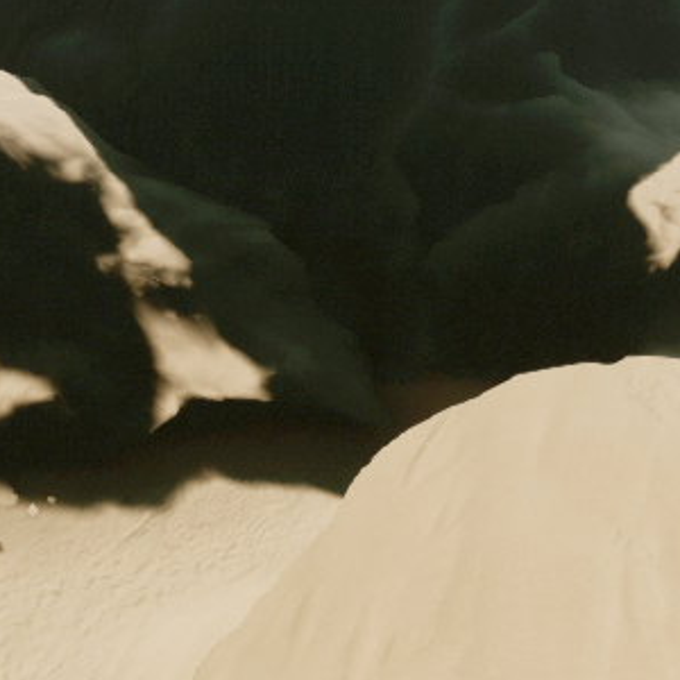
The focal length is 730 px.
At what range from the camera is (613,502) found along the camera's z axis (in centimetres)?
895

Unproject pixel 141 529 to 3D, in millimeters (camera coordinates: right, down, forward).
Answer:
(-6091, 5649, 22733)

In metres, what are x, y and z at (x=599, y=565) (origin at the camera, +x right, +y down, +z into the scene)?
(2.73, 2.33, 8.07)

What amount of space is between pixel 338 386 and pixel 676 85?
32083 mm

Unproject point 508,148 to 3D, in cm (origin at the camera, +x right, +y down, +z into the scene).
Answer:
(818, -944, 3471)

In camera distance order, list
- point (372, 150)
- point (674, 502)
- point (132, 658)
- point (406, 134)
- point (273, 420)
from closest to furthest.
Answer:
point (674, 502)
point (132, 658)
point (273, 420)
point (372, 150)
point (406, 134)

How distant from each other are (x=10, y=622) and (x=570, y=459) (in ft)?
51.2

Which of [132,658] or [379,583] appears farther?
[132,658]

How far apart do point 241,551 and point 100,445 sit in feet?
18.6

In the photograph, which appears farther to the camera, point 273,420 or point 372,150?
point 372,150

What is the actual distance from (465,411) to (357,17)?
23486mm

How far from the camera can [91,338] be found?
965 inches

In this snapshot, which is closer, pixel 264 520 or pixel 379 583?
pixel 379 583

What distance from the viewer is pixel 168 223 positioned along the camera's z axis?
2708 centimetres

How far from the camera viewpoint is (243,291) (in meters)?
27.9

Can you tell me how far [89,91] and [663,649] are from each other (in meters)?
31.5

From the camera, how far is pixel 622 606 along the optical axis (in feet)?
24.4

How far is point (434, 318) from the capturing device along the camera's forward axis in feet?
105

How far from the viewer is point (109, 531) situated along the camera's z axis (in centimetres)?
2238

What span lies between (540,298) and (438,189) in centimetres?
902

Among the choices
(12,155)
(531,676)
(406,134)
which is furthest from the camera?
(406,134)

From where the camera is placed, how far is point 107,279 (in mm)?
25104

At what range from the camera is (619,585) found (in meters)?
7.75
